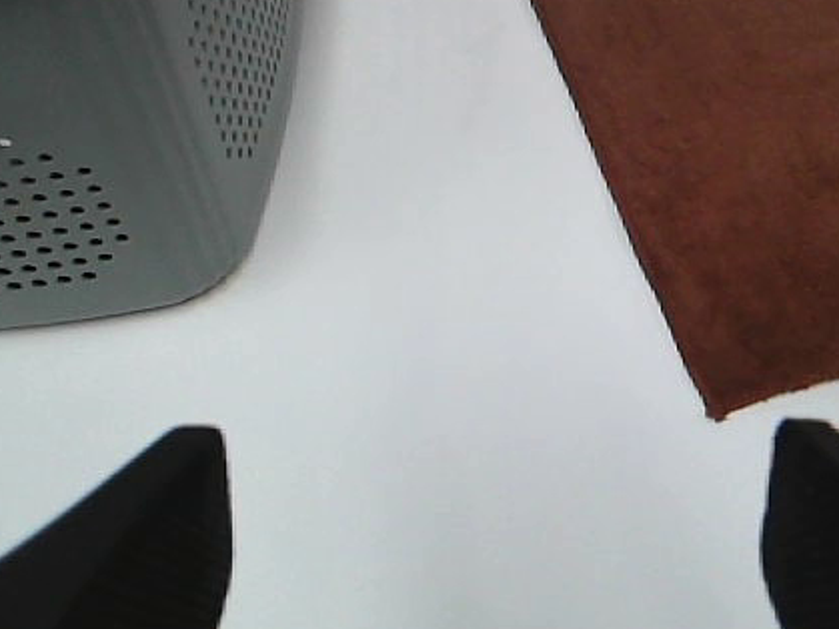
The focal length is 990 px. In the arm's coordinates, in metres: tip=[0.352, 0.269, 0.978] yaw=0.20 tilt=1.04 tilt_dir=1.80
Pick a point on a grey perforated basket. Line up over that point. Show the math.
Grey perforated basket: pixel (101, 135)
Going straight down, the gripper lands: below the image
Gap right in the image ≈ -0.147 m
Gap up in the image ≈ 0.206 m
Image right, in the arm's axes = (cos(yaw), sin(yaw)) = (cos(0.20), sin(0.20)) = (0.980, 0.199)
Image up, in the arm's axes = (-sin(yaw), cos(yaw)) = (-0.199, 0.980)
Move = gap right × image right + gap up × image up = -0.147 × (0.980, 0.199) + 0.206 × (-0.199, 0.980) = (-0.185, 0.173) m
Goal = tip + move = (0.352, 0.269) + (-0.185, 0.173) = (0.167, 0.442) m
Length of the move = √((-0.185)² + 0.173²) = 0.253 m
Lined up already (within 0.02 m)? 0.253 ≥ 0.02, so no
